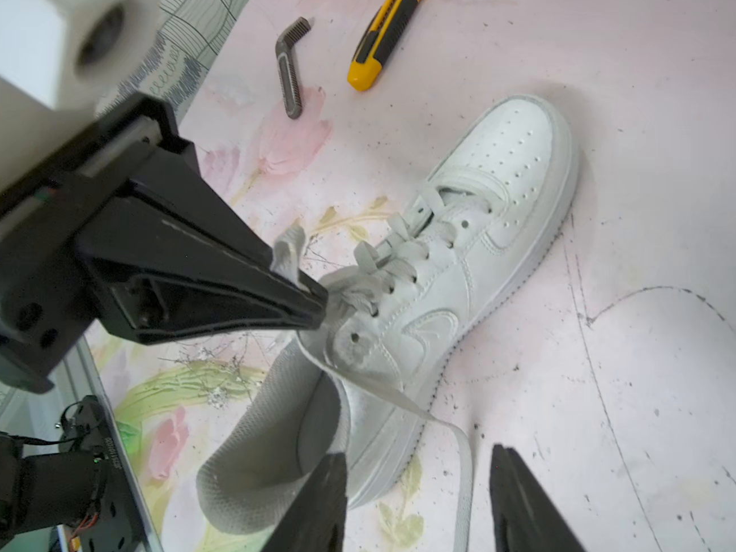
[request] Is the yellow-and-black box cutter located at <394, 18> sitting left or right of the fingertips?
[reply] Left
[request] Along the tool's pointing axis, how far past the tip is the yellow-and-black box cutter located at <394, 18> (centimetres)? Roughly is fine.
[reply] 35 centimeters
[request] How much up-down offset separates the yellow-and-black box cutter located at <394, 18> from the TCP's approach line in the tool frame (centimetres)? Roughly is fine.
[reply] 11 centimeters up
